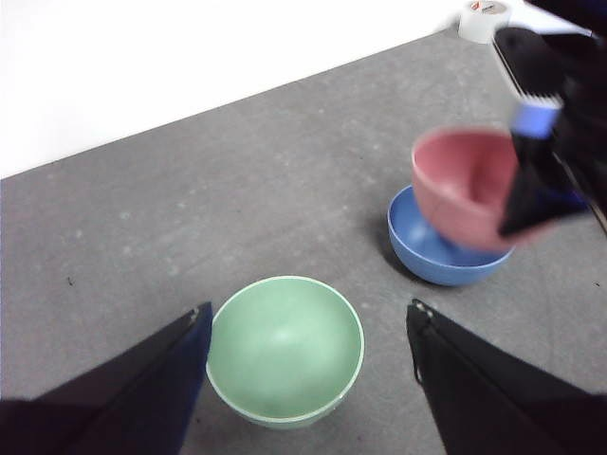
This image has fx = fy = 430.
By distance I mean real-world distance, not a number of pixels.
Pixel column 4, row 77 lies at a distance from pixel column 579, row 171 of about 0.715 meters.
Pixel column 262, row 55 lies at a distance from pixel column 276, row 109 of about 0.107 meters.
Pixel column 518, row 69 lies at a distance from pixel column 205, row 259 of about 0.432 meters.
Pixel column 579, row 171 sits 0.249 meters from the camera.
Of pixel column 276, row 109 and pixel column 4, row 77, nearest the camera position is pixel column 4, row 77.
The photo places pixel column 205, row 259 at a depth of 0.569 meters.
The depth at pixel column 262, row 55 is 0.820 meters.
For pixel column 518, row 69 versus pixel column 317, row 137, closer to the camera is pixel column 518, row 69.
